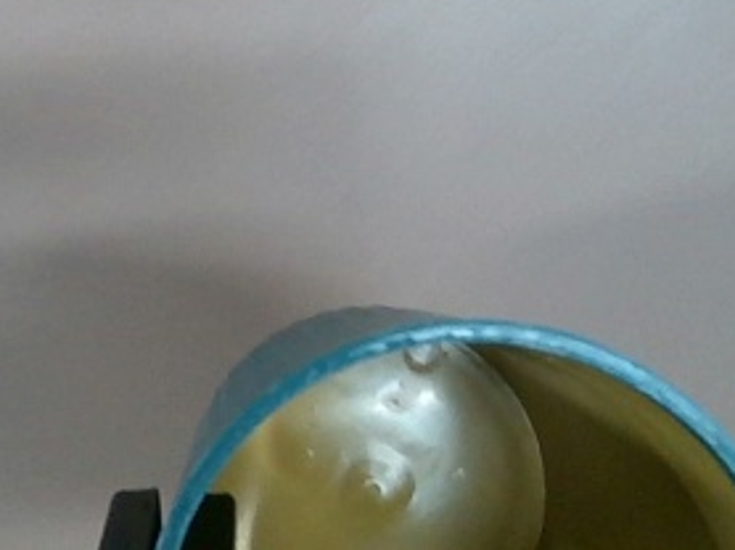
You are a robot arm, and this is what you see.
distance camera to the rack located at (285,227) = Can't see any rack
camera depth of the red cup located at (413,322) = Not visible
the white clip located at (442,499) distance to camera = Not visible
